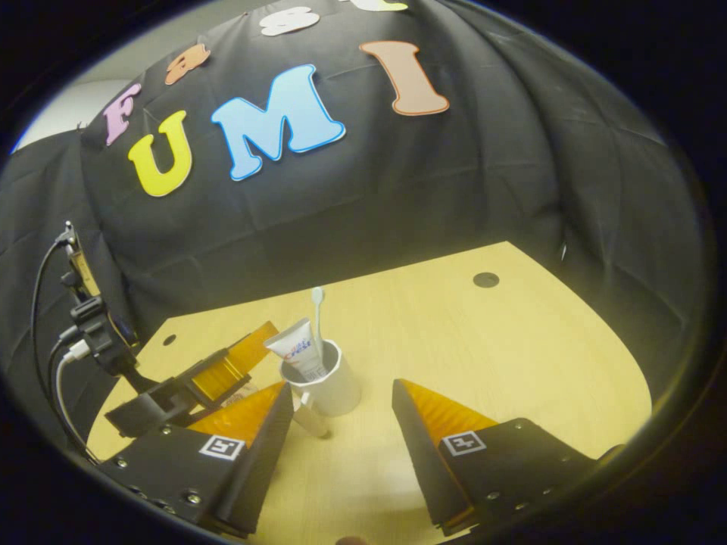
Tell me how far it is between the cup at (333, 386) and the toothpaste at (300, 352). approximately 2.3 inches
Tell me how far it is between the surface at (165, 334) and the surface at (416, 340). approximately 27.4 inches
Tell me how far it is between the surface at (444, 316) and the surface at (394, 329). approximately 3.4 inches
